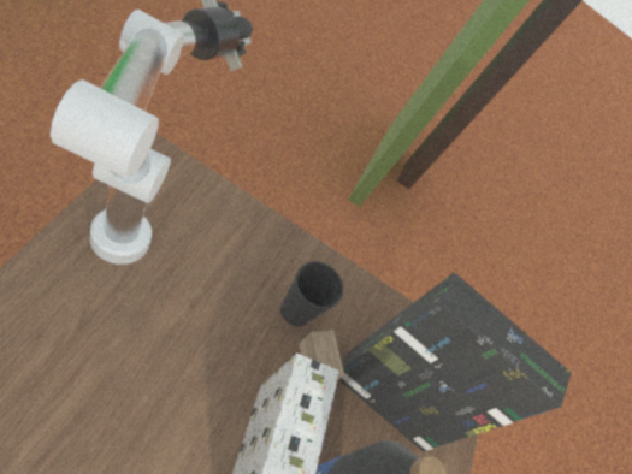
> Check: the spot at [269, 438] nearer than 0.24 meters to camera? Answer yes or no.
No
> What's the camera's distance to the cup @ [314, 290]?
About 0.85 meters
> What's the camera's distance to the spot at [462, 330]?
About 0.60 meters
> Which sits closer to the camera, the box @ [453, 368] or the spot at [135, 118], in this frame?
The spot at [135, 118]
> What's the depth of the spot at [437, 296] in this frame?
About 0.61 meters
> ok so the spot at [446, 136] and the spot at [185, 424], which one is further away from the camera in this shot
The spot at [446, 136]
